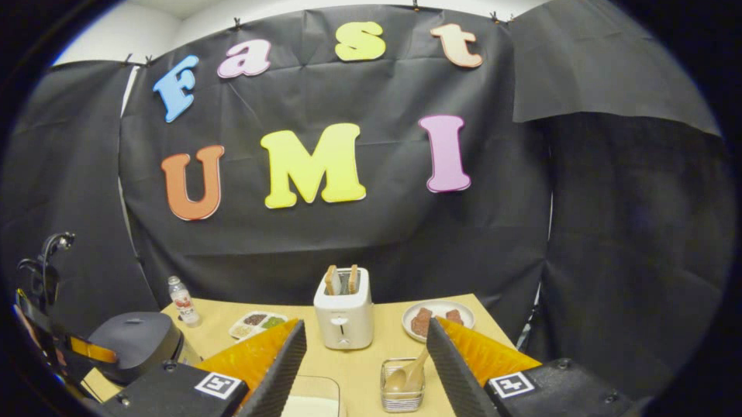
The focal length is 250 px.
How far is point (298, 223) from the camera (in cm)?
86.5
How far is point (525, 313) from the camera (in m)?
0.914
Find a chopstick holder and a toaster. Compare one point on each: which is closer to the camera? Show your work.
Chopstick holder: at (402, 387), depth ≈ 33.4 cm
Toaster: at (343, 312), depth ≈ 52.0 cm
Comparison: 33.4 < 52.0
Answer: chopstick holder
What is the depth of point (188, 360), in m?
0.345
